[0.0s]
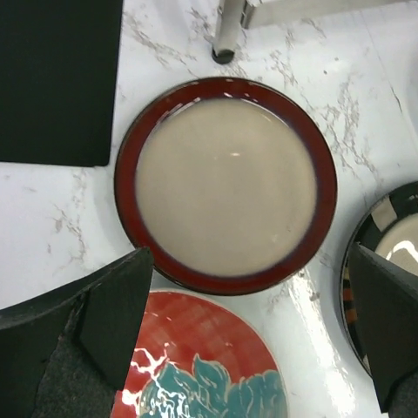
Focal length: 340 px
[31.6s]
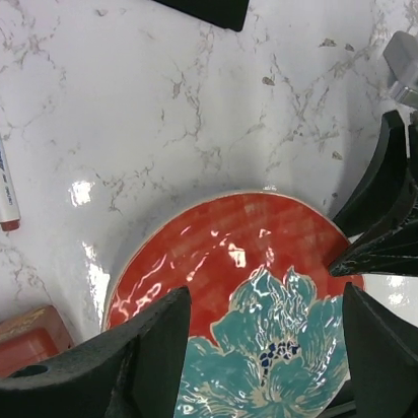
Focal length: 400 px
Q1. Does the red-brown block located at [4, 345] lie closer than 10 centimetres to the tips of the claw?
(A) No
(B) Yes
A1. A

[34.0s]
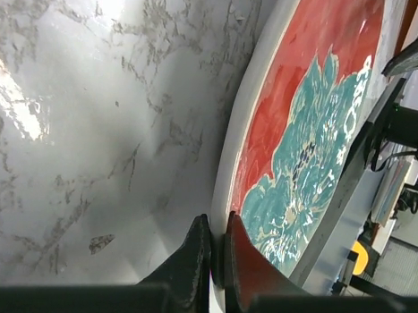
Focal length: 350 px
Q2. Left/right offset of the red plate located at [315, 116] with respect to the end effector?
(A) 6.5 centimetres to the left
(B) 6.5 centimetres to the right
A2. B

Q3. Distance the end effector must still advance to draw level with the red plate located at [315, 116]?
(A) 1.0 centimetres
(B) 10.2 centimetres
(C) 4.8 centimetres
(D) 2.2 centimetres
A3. B

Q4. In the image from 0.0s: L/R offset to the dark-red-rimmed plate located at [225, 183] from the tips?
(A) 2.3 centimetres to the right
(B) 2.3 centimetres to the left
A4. B

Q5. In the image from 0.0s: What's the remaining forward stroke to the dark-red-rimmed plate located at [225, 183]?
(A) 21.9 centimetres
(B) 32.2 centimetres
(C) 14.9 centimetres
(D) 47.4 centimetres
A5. C

